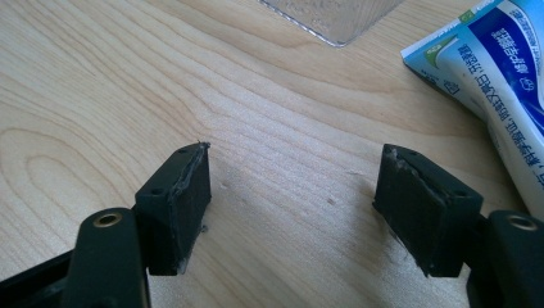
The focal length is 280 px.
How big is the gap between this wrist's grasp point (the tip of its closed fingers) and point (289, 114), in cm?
2.7

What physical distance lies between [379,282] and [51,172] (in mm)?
131

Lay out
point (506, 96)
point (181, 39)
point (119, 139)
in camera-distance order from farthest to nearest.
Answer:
point (181, 39), point (119, 139), point (506, 96)

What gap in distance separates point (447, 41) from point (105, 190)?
0.154m

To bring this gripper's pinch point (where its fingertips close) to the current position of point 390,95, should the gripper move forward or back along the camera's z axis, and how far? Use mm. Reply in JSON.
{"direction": "forward", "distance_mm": 18}

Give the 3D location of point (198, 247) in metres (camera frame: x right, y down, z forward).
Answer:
(-0.026, 0.033, 0.098)

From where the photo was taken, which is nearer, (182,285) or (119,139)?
(182,285)

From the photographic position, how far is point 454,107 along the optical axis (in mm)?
128

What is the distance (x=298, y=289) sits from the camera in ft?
0.300

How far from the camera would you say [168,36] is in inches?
5.92

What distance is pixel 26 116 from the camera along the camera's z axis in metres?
0.125

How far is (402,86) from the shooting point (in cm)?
13.4

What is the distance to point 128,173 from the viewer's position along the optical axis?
11.2 cm

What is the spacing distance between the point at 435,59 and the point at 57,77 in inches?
6.99

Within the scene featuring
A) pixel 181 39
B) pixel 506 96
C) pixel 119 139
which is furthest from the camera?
pixel 181 39

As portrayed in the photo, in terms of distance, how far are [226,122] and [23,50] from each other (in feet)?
0.392

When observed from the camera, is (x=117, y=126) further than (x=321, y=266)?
Yes

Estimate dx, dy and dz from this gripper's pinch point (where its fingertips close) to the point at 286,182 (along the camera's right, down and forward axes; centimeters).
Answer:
(-0.3, 0.5, -0.3)

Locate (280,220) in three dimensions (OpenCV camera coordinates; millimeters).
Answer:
(3, 24, 103)

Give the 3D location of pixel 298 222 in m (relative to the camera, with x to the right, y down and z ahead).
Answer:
(0.010, 0.025, 0.102)

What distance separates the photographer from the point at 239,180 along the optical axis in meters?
0.110

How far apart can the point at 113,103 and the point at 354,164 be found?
0.112 meters

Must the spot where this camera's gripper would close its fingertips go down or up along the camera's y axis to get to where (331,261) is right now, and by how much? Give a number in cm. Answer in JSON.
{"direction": "down", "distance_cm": 3.0}

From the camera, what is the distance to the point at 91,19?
0.157m

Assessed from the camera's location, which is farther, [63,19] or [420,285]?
[63,19]

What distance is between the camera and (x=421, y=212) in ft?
0.230
